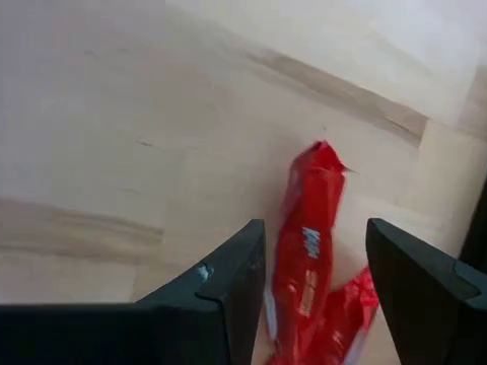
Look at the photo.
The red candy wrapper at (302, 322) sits 38 millimeters from the gripper's fingertips.
